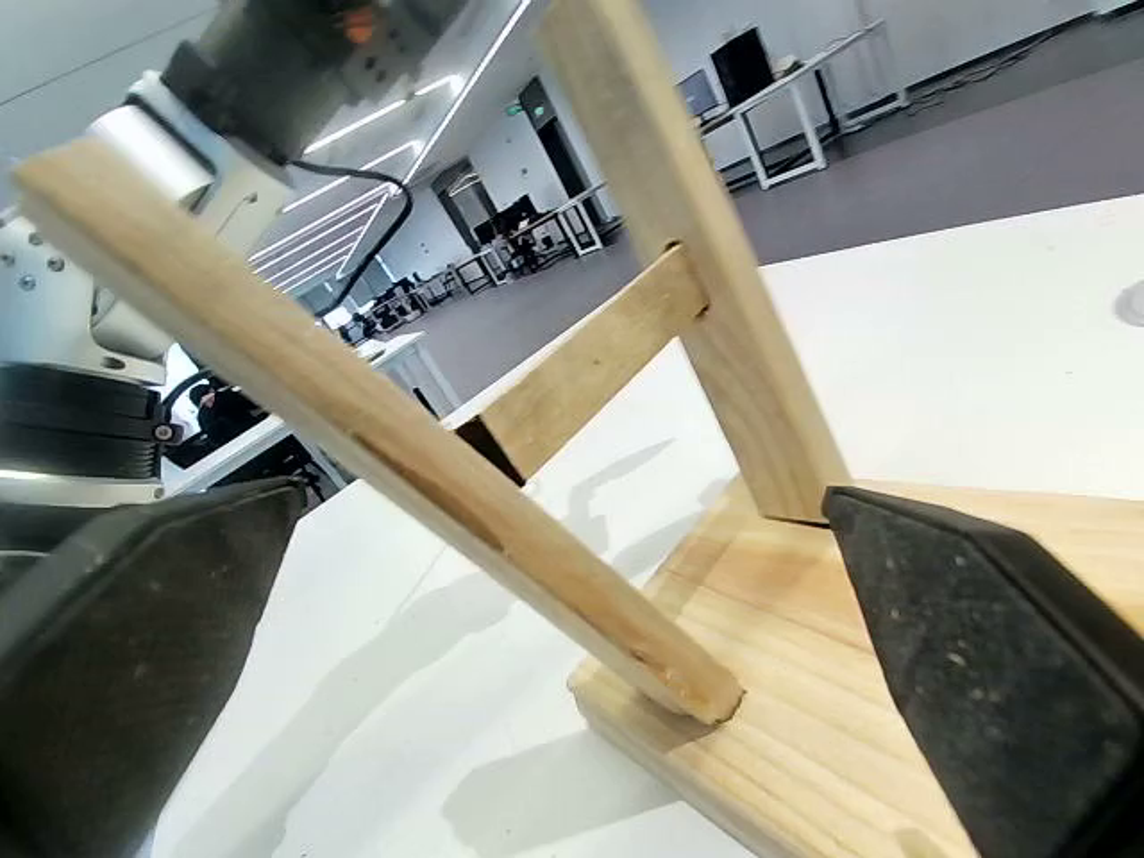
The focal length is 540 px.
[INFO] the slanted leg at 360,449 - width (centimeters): 2
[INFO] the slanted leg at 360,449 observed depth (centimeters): 11
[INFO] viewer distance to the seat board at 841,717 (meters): 0.15
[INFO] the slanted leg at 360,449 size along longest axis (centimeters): 20
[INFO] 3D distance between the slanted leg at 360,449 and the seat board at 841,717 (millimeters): 144
